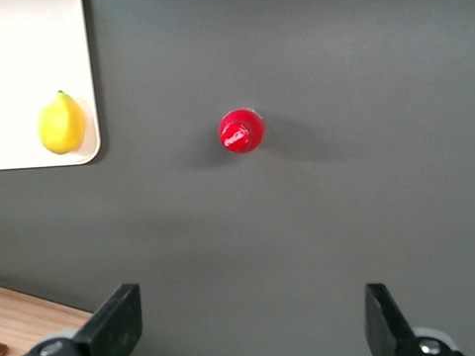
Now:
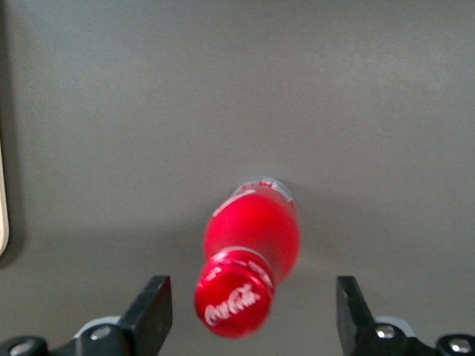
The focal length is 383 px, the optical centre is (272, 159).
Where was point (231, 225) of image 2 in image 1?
[230, 119]
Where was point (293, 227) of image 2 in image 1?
[259, 124]
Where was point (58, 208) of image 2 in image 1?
[129, 127]
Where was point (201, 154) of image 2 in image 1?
[210, 95]
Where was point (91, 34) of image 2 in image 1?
[144, 24]
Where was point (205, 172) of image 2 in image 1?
[213, 105]
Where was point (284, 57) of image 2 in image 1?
[257, 38]
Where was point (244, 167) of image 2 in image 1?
[235, 102]
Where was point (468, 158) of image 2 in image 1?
[361, 96]
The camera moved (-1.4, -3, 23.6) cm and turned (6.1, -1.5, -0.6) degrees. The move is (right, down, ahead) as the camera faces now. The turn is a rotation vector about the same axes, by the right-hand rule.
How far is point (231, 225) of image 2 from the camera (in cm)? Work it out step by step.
Same point in image 1: (230, 119)
Lens distortion: small
Corrected for the turn = (230, 119) rotated by (-6.1, 1.5, 0.6) degrees = (241, 160)
Shift in y = 160 - 225 = -65 px
Pixels from centre = 160 - 159 = 1 px
Depth = (focal length × move down - pixels from centre × move ahead) / shift = (383 × (-3) - 1 × 23.6) / (-65) = (-1149 - 23.6) / (-65) = -1172.6 / (-65) = 18.0 cm
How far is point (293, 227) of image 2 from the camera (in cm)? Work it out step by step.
Same point in image 1: (259, 124)
Lens distortion: small
Corrected for the turn = (259, 124) rotated by (-6.1, 1.5, 0.6) degrees = (269, 165)
Shift in y = 165 - 227 = -62 px
Pixels from centre = 165 - 159 = 6 px
Depth = (focal length × move down - pixels from centre × move ahead) / shift = (383 × (-3) - 6 × 23.6) / (-62) = (-1149 - 141.6) / (-62) = -1290.6 / (-62) = 20.8 cm
